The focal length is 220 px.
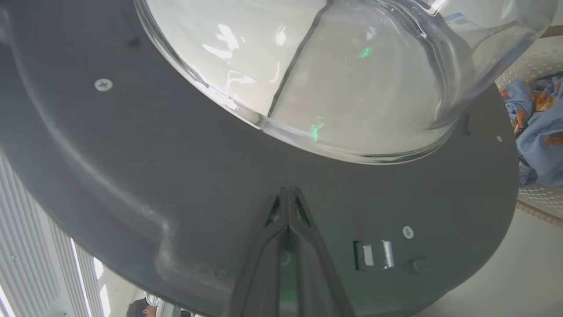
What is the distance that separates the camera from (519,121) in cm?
30.8

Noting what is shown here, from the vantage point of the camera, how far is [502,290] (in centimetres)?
36.4

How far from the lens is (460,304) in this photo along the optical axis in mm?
400

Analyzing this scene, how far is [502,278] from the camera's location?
1.210 feet
